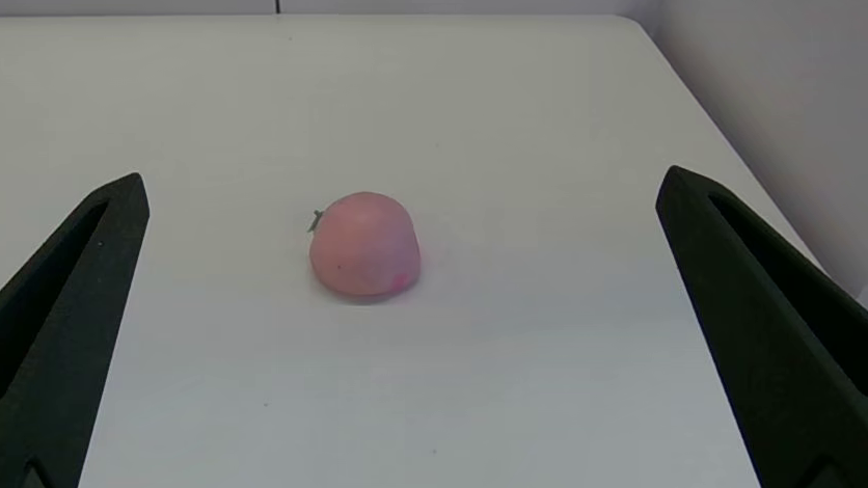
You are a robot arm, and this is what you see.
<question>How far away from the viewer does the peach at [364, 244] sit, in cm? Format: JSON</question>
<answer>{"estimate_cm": 34.5}</answer>
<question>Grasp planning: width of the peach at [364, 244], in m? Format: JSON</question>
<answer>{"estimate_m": 0.058}</answer>
